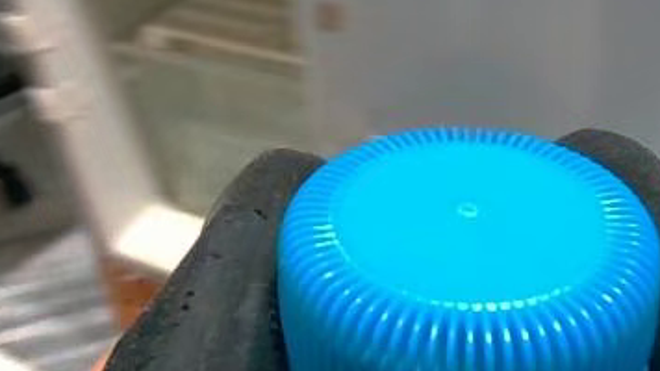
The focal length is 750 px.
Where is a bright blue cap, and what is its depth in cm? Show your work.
Pixel: (471, 273)
Edges: (281, 308), (655, 323)
Apparent size = √((655 - 281)² + (323 - 308)²) = 374 px
True size ≈ 3.1 cm
Depth = focal length × true size / apparent size = 750 × 3.1 / 374 = 6.2 cm
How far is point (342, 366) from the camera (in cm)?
5.8
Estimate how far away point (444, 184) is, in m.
0.070
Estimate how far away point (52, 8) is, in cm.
70.2
